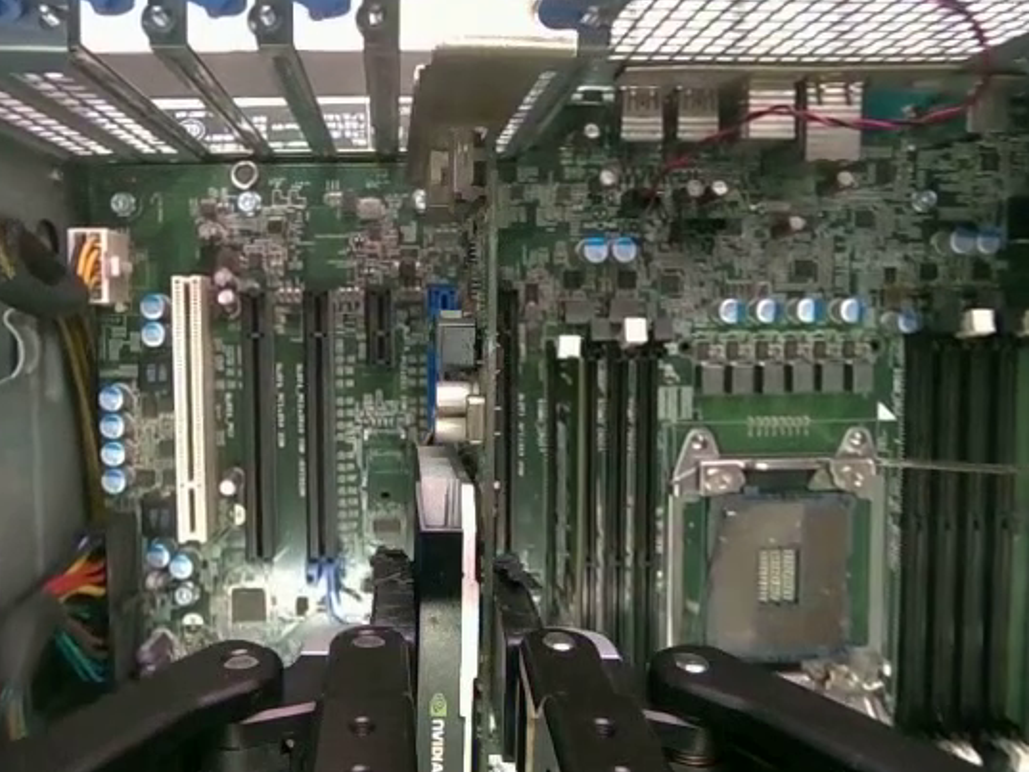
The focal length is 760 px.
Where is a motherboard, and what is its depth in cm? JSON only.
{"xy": [681, 341], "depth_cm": 25.5}
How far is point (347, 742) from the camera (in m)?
0.080
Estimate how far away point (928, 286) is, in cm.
25.7
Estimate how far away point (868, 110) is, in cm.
24.5
